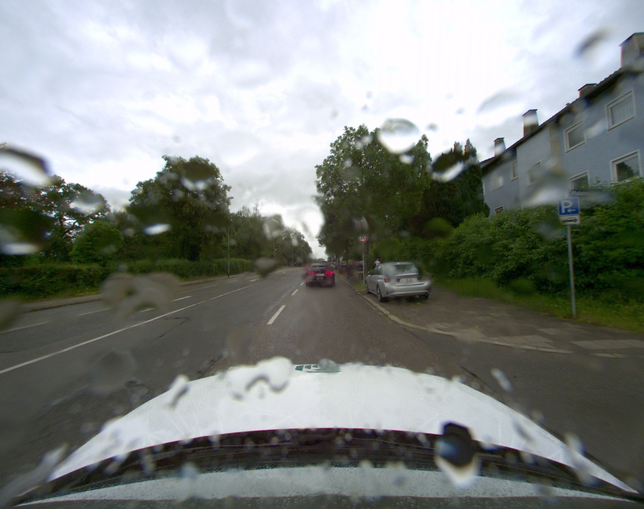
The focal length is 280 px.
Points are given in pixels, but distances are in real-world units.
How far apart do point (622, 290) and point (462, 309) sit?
3.36 metres

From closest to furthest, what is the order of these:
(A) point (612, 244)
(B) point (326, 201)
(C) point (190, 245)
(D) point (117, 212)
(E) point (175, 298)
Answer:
(A) point (612, 244) < (E) point (175, 298) < (B) point (326, 201) < (C) point (190, 245) < (D) point (117, 212)

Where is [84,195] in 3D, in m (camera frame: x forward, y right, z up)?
(42.06, -36.91, 8.95)

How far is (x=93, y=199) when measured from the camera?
44.1 metres

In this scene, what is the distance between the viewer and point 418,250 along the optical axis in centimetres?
2019

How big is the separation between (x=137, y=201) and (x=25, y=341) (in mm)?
28819

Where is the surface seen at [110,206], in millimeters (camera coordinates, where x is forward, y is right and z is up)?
(45517, -35515, 7945)

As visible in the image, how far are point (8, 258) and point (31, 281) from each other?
1784 mm

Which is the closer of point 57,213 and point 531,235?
point 531,235

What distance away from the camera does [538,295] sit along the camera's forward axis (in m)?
8.26

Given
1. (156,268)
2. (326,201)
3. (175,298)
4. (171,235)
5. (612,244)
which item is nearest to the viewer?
(612,244)

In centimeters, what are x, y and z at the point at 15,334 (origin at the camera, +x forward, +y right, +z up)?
(625, -716, -185)

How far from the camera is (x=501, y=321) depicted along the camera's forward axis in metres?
6.58

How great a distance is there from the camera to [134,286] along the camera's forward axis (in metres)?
19.6

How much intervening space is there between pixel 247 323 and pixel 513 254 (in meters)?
8.80

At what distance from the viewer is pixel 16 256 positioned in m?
13.7

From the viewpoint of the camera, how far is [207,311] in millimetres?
8627

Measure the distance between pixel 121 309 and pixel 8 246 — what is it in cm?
932

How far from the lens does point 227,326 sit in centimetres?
667

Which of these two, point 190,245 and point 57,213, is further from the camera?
point 57,213

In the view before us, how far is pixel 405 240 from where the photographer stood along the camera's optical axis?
22.6m

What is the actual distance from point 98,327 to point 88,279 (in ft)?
42.1

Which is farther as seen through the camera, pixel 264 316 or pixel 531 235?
pixel 531 235
